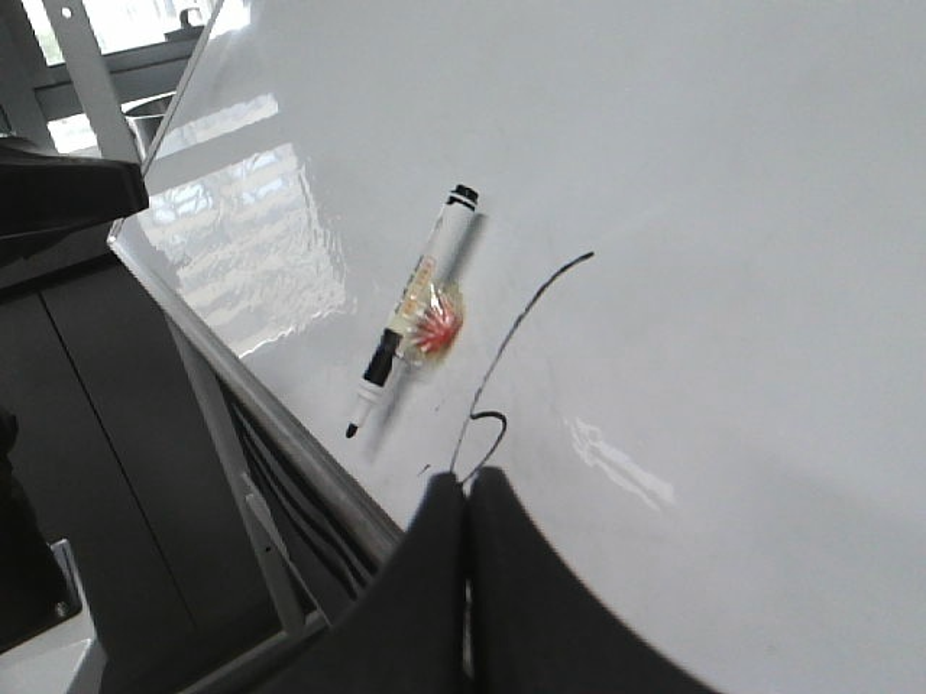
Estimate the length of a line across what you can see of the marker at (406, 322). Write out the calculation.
Real size: about 13.7 cm
Edge pixels: (352, 436), (471, 188)
Apparent size = sqrt((471 - 352)^2 + (436 - 188)^2) = 275 px
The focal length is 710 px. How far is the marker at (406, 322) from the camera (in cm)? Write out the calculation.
Distance from the camera = focal length * real size / apparent size = 710 * 13.7 / 275 = 35.4 cm
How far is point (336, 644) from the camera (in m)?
0.07
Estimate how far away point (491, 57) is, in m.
0.39
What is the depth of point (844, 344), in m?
0.22
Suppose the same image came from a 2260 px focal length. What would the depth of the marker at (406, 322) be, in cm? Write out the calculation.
Distance from the camera = focal length * real size / apparent size = 2260 * 13.7 / 275 = 112.6 cm
